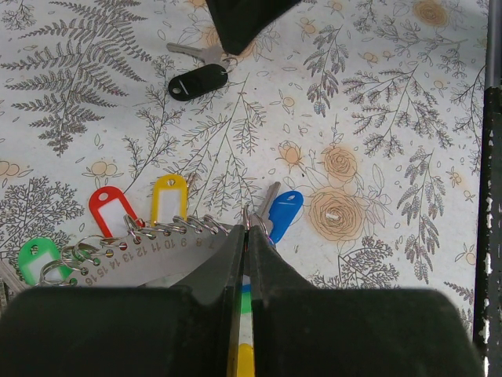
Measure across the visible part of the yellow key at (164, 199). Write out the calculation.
Physical size ~ 2.2 cm
Opposite edges: (152, 199), (186, 200)
Apparent size = sqrt((186 - 152)**2 + (200 - 199)**2) = 34 px
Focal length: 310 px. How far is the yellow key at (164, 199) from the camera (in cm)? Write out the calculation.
Distance = focal length * physical size / apparent size = 310 * 2.2 / 34 = 20.1 cm
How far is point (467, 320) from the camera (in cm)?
19.9
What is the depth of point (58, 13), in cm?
24.4
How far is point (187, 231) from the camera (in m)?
0.150
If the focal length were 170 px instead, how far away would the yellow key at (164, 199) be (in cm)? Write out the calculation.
Distance = focal length * physical size / apparent size = 170 * 2.2 / 34 = 11.0 cm
